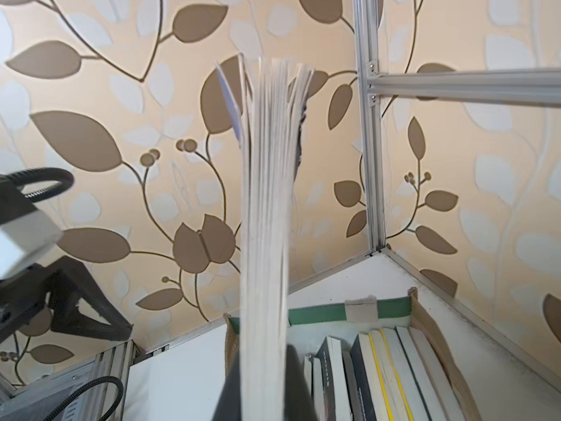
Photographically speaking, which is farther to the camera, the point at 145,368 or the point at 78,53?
the point at 145,368

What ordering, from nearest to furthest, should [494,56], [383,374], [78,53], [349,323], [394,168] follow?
[383,374] < [349,323] < [494,56] < [78,53] < [394,168]

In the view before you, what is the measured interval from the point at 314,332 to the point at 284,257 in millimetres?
341

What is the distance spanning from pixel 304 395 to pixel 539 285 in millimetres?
565

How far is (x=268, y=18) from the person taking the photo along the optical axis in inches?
21.54

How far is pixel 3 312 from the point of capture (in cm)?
19.2

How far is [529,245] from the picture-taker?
17.88 inches

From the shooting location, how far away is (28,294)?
0.705 feet

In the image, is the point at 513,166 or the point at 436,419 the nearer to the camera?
the point at 436,419

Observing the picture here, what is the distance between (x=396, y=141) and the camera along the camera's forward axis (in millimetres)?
650

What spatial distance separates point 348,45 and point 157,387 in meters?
0.82

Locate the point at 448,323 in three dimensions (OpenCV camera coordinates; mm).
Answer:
(334, 213, 578)

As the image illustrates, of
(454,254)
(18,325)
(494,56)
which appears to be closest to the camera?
(18,325)

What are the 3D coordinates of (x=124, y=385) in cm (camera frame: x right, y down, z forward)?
(-5.1, 5.3, 8.4)

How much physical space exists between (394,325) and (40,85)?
2.210ft

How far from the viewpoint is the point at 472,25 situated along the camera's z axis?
43.4cm

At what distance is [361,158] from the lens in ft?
2.43

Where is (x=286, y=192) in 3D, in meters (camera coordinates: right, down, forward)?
(0.001, -0.005, 0.073)

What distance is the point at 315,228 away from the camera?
2.534ft

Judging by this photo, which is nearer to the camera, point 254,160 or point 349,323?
point 254,160

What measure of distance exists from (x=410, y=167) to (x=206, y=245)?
1.669 ft

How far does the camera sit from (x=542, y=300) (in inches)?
18.23

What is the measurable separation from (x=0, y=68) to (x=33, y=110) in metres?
0.07
